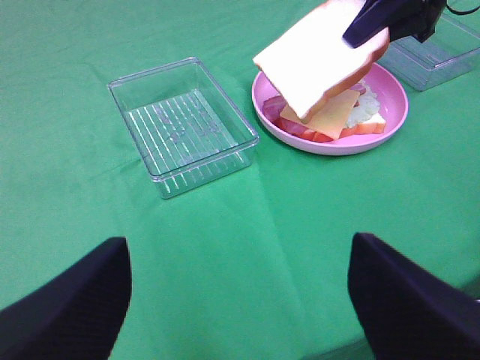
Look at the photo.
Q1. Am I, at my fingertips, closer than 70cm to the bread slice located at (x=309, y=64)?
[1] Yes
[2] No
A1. 1

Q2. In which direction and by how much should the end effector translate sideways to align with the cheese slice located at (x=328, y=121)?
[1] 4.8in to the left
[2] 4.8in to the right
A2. 2

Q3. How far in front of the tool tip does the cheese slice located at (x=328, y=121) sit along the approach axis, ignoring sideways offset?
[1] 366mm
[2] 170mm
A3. 1

